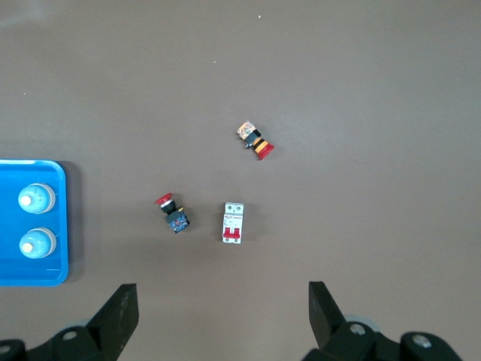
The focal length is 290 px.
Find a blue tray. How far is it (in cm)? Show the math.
Pixel: (19, 270)
Edges: (34, 160), (34, 285)
Apparent size = 285 - 160 = 125 px
Physical size: about 26.1 cm
Depth = focal length * physical size / apparent size = 290 * 26.1 / 125 = 60.6 cm
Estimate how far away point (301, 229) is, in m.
0.613
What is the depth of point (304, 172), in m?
0.605
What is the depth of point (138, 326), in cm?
63.5
